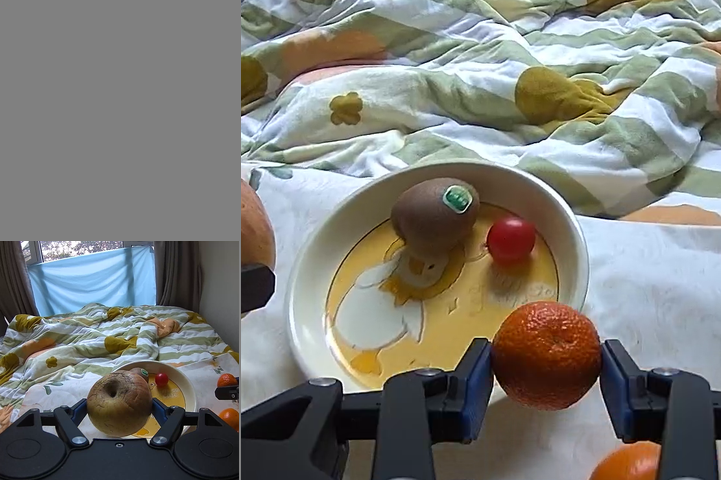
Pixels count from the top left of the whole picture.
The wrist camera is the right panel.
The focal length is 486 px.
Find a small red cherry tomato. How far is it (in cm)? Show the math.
Location: (511, 240)
Opposite edges: (486, 240), (535, 240)
Size in the image = 535 - 486 = 49 px
True size ≈ 3.2 cm
Distance from the camera = focal length * true size / size in the image = 486 * 3.2 / 49 = 31.7 cm
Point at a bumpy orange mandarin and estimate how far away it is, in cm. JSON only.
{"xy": [547, 353], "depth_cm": 12.5}
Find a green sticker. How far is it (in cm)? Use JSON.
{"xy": [458, 198], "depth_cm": 31.3}
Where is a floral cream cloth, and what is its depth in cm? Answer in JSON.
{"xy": [699, 292], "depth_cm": 30.2}
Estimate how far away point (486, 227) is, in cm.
34.2
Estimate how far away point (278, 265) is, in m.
0.345
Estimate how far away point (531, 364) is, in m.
0.125
